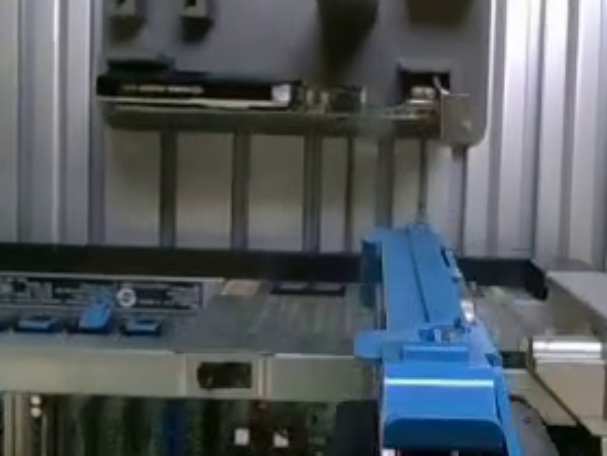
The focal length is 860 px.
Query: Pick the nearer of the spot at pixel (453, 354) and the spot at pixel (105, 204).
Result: the spot at pixel (453, 354)
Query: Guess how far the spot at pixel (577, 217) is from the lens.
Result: 18.3 inches
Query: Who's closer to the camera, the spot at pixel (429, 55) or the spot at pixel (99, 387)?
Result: the spot at pixel (99, 387)
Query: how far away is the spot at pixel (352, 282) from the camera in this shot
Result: 18.1 inches
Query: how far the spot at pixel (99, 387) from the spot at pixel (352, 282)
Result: 6.9 inches
